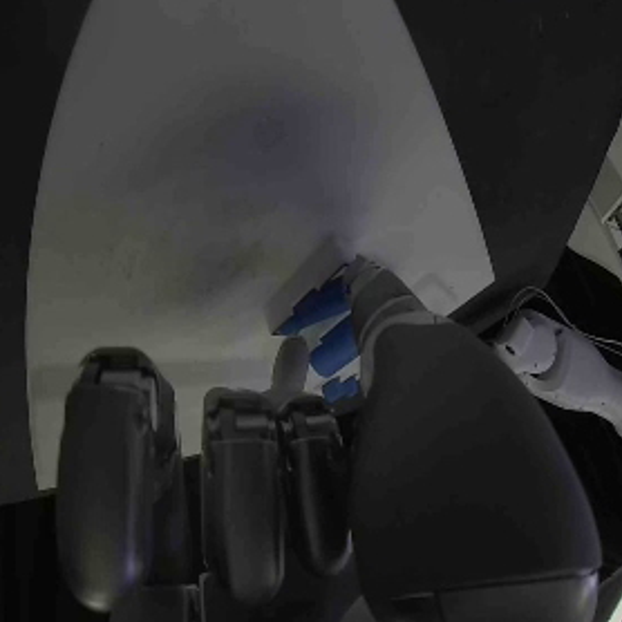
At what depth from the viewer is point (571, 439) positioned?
0.97 metres

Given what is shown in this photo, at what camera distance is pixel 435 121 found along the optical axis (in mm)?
109

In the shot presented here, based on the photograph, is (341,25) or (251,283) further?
(251,283)

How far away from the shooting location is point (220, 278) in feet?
0.43

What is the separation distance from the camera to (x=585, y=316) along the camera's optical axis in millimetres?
971

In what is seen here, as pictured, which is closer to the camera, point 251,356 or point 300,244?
point 300,244

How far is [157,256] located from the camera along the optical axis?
106mm

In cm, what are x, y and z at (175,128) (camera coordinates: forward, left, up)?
(7.6, 3.8, 4.1)

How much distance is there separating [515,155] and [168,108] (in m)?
0.17

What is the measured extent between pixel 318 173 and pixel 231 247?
4.2 cm

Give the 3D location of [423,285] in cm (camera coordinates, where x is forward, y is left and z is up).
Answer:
(23.8, -9.3, 1.8)

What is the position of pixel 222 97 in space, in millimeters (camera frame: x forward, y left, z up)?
(75, 25, 47)

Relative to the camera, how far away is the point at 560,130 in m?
0.14

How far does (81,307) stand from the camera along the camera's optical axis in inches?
4.09

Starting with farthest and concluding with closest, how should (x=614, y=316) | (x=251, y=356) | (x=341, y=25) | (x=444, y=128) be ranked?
(x=614, y=316)
(x=251, y=356)
(x=444, y=128)
(x=341, y=25)

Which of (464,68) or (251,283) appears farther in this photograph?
(251,283)

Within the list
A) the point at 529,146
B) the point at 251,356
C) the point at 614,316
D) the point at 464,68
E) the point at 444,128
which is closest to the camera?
the point at 464,68

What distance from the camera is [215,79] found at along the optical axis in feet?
0.23

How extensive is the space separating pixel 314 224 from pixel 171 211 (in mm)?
60

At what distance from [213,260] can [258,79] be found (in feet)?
0.20

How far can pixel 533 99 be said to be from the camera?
11.1 cm

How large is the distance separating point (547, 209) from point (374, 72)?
242 mm

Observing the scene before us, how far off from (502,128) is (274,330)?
0.512 feet
